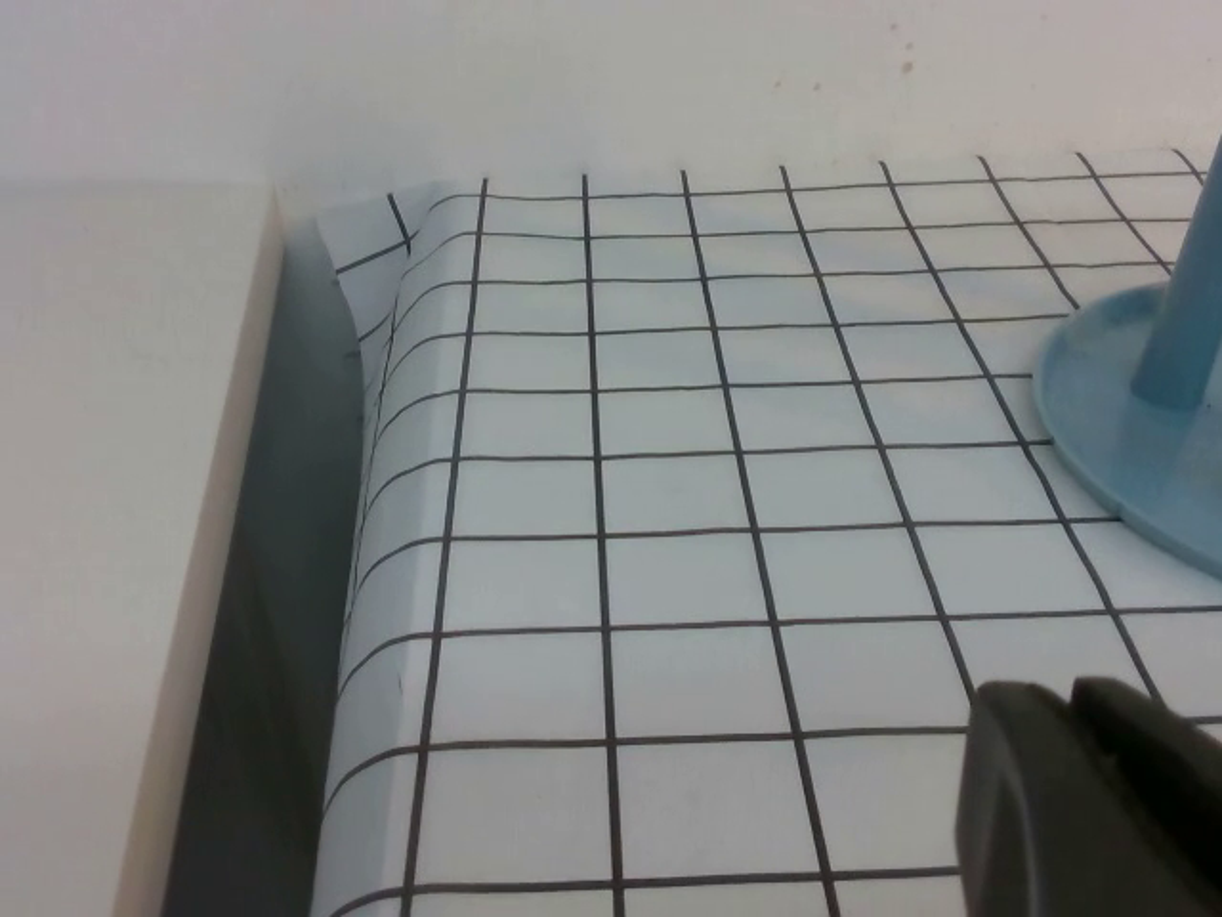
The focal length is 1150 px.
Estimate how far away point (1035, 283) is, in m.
0.489
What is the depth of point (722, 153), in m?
0.579
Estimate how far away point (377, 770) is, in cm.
30.4
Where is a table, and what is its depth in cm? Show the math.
Pixel: (631, 554)
Edges: (359, 533), (1131, 533)
Apparent size = 1131 - 359 = 772 px
Actual size: about 25.1 cm
Distance = focal length * actual size / apparent size = 1150 * 25.1 / 772 = 37.4 cm
